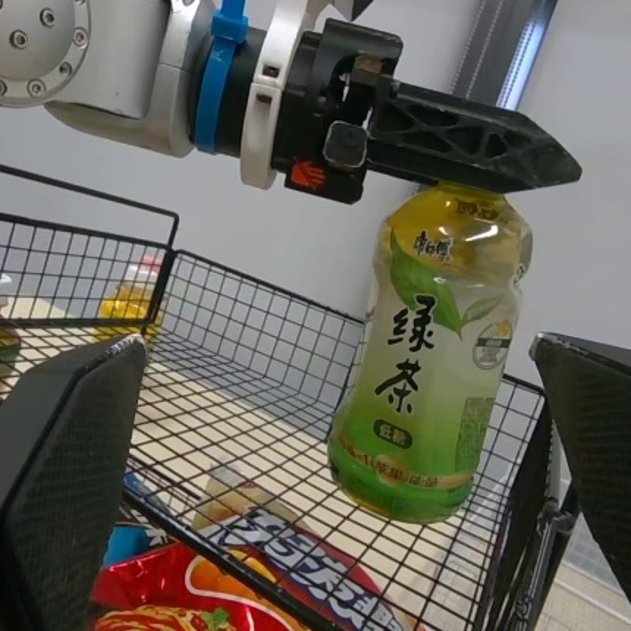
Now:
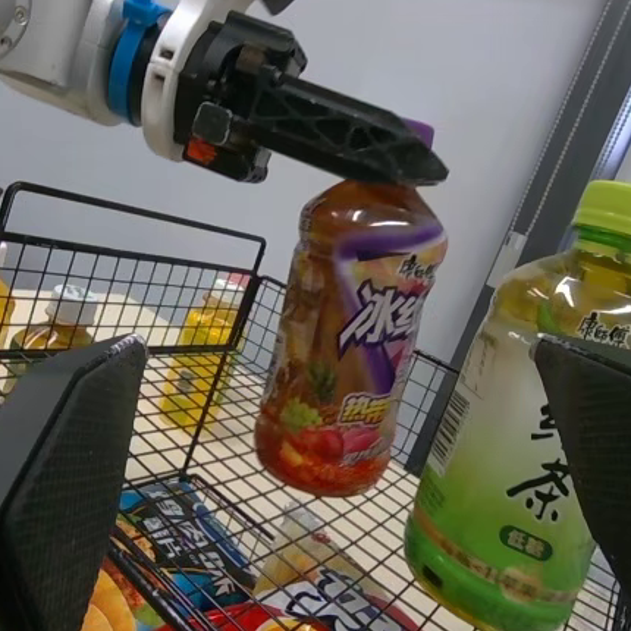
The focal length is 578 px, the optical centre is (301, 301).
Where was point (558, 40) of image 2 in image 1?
[441, 38]
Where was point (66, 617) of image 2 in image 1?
on the gripper
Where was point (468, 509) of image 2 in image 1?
[347, 413]
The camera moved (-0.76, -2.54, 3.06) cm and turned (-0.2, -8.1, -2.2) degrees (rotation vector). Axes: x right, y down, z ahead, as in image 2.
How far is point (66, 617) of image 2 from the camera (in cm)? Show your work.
Same point in image 1: it moves with the camera, so can't triangulate
Depth by eye: about 7.0 cm
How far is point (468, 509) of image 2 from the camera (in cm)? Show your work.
Same point in image 1: (347, 413)
Lens distortion: small
Corrected for the turn = (347, 413) rotated by (0.2, 8.1, 2.2) degrees = (426, 417)
Parallax in y = 417 - 509 = -92 px
Pixels from centre = 417 - 301 = 116 px
Depth = (focal length * move down - pixels from centre * move ahead) / parallax = (578 * (-2.54) - 116 * 3.06) / (-92) = (-1468.12 - 354.96) / (-92) = -1823.08 / (-92) = 19.8 cm
